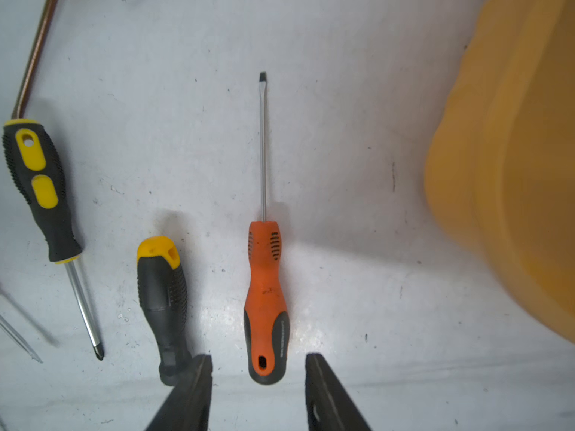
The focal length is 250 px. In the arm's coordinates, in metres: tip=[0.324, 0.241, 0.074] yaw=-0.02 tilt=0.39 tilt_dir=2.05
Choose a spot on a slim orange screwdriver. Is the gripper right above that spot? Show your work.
Slim orange screwdriver: at (266, 323)
Where the gripper would land: (274, 320)
Gap right in the image ≈ -0.004 m
Gap up in the image ≈ -0.001 m
Image right, in the arm's axes = (cos(yaw), sin(yaw)) = (cos(-0.02), sin(-0.02)) = (1.000, -0.020)
Image up, in the arm's axes = (-sin(yaw), cos(yaw)) = (0.020, 1.000)
Move = gap right * image right + gap up * image up = -0.004 * (1.000, -0.020) + (-0.001) * (0.020, 1.000) = (-0.004, -0.001) m
Goal = tip + move = (0.324, 0.241) + (-0.004, -0.001) = (0.320, 0.240) m
Length of the move = sqrt((-0.004)^2 + (-0.001)^2) = 0.004 m
Lined up (within 0.02 m)? 0.004 < 0.02, so yes
